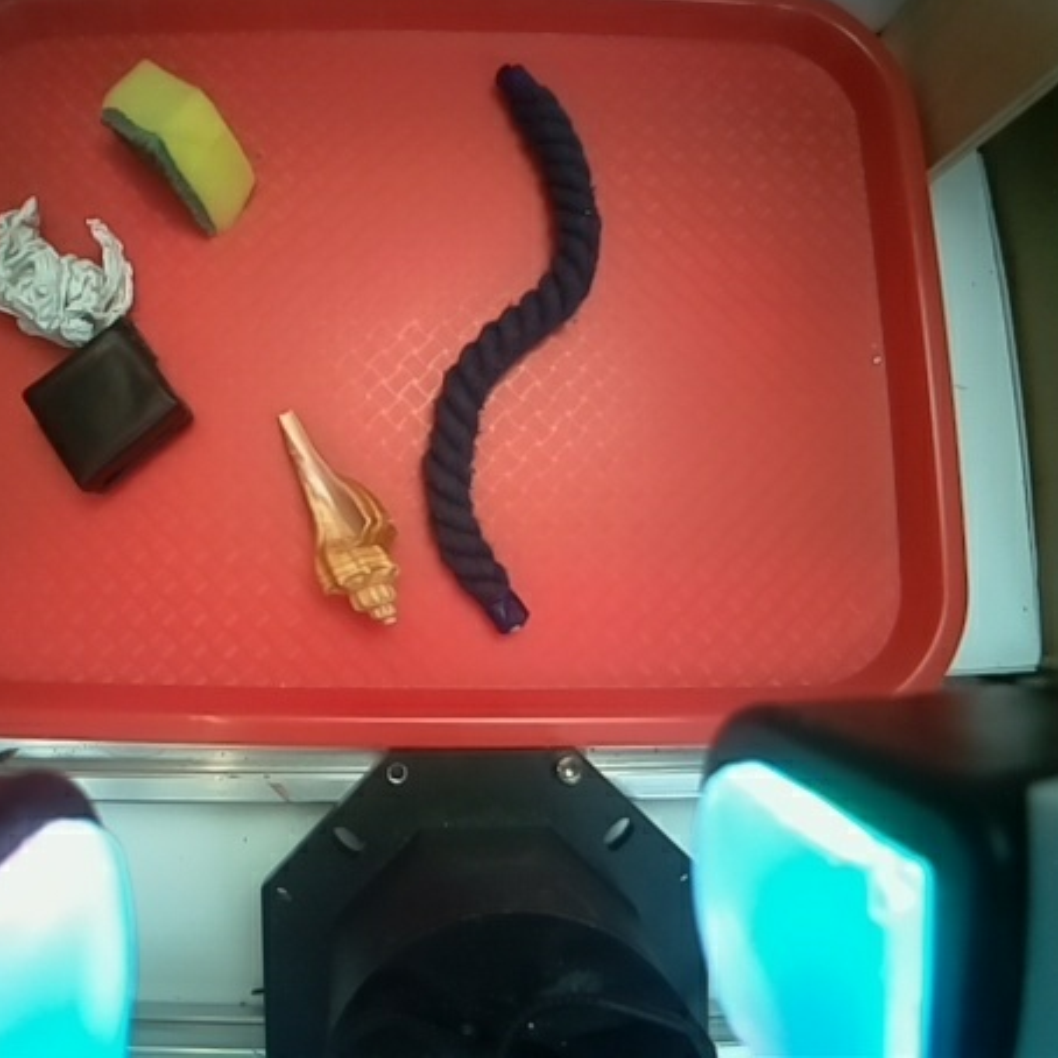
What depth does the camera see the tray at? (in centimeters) ~29.3 cm.
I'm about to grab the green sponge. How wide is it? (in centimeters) ~2.9 cm.
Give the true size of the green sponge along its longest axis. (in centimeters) ~6.4 cm.
